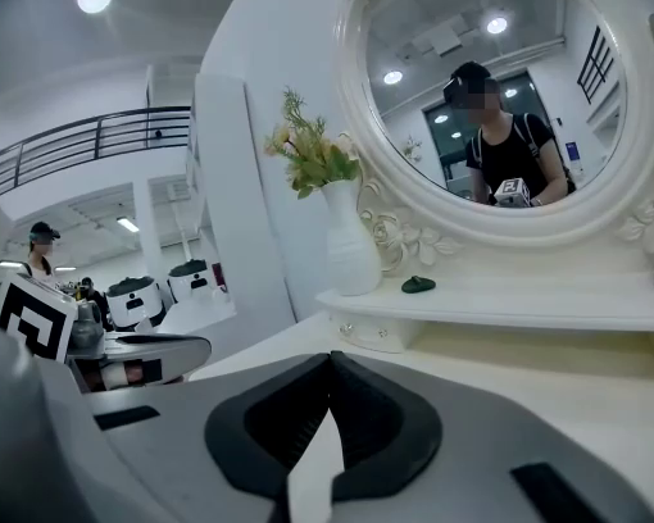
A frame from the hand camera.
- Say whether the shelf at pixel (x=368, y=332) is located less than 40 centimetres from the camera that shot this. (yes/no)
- Yes.
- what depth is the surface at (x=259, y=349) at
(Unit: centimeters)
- Approx. 40.5 centimetres.
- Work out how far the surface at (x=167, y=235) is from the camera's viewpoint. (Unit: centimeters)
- Approx. 268.0 centimetres.
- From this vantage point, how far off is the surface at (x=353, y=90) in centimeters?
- Approx. 31.5 centimetres.
